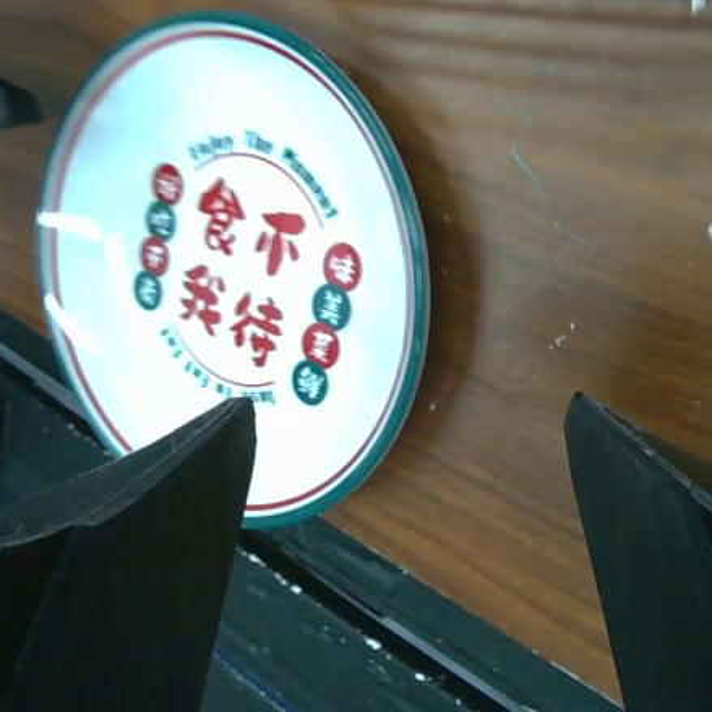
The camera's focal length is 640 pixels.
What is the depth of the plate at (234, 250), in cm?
23.9
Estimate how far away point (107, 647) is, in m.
0.078
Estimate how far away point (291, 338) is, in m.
0.254
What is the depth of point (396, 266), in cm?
21.7
